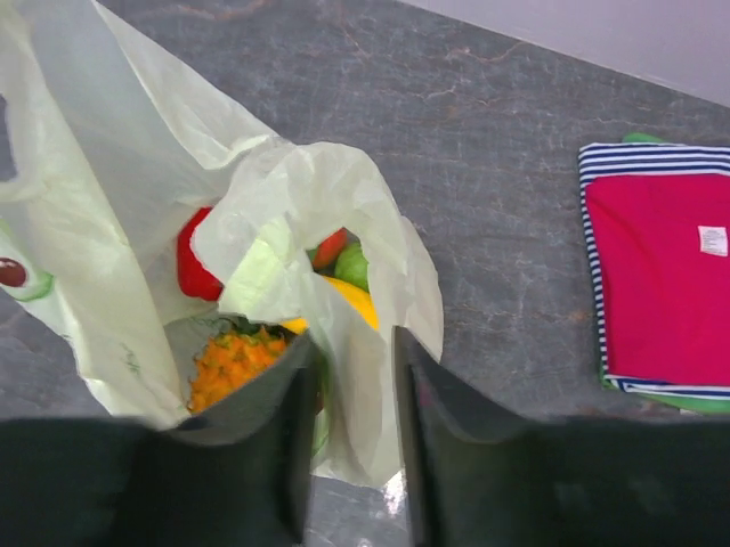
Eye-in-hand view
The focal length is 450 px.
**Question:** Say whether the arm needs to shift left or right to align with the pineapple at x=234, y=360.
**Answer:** left

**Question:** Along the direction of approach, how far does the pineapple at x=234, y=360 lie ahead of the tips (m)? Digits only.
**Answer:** 0.11

